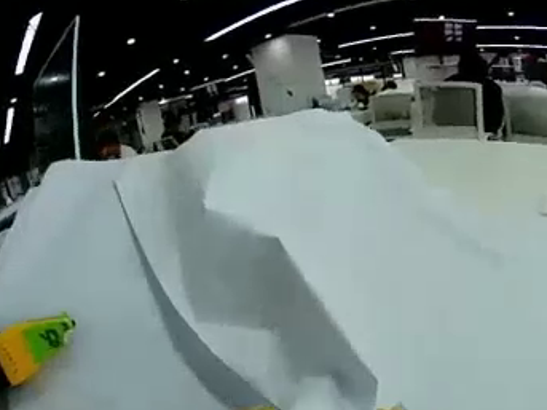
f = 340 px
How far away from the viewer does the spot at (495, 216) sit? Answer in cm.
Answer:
32.4 cm.
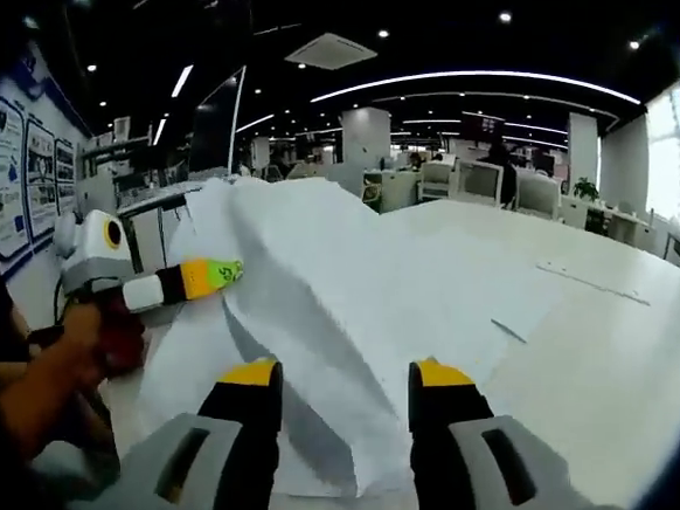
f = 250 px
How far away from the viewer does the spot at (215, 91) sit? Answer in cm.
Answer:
47.5 cm.
